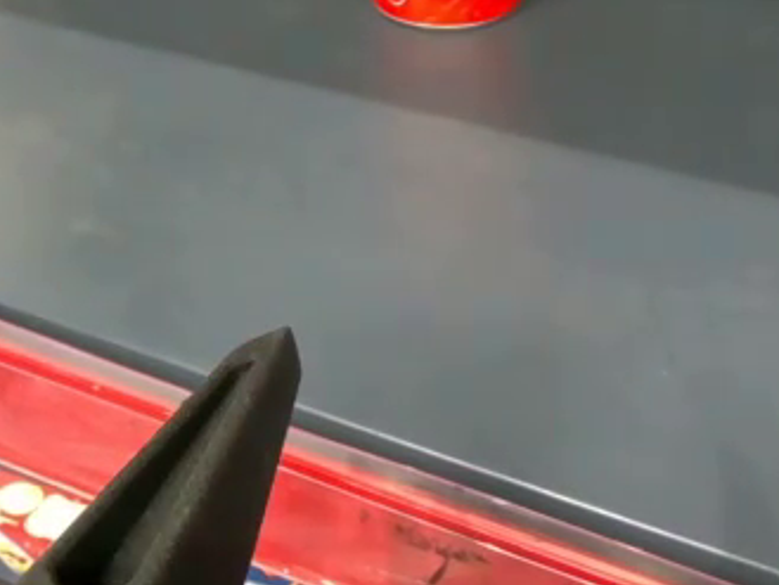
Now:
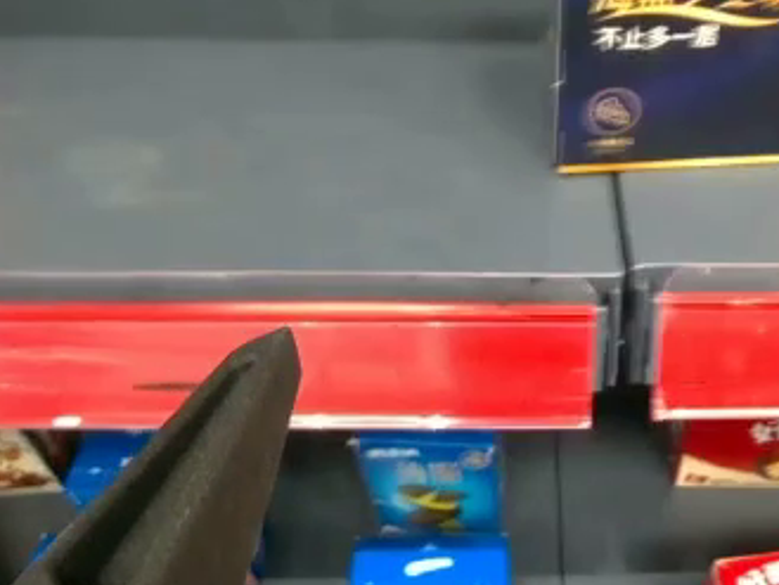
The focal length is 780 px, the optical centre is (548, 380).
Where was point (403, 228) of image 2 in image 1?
out of view
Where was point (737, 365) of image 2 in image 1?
out of view
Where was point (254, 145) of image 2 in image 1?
out of view
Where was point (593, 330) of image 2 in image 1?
out of view
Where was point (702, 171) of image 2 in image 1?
out of view
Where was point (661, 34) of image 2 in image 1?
out of view
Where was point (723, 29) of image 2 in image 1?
out of view
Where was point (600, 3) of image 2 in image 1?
out of view
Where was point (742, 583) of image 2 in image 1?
out of view
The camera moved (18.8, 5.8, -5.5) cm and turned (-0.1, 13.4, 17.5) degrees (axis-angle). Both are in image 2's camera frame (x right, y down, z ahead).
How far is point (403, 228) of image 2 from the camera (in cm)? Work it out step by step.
In image 1: out of view, so can't triangulate
Estimated depth ≈ 23.6 cm
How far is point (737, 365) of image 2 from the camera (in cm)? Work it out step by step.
In image 1: out of view, so can't triangulate
Estimated depth ≈ 23.0 cm
